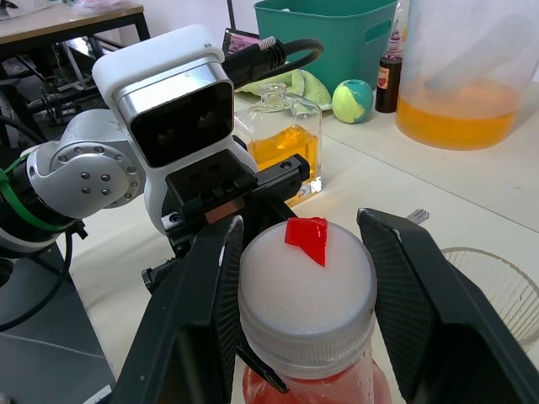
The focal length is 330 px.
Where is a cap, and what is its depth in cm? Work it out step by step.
Pixel: (307, 319)
Opposite edges: (238, 299), (374, 301)
Size in pixels = √((374 - 238)² + (301 - 299)²) = 136 px
Physical size ≈ 3.4 cm
Distance = focal length × physical size / size in pixels = 330 × 3.4 / 136 = 8.2 cm
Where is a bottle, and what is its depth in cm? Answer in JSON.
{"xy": [280, 128], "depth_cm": 33.6}
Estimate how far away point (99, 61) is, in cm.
11.2
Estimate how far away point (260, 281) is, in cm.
8.5
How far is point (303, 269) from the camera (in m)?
0.085
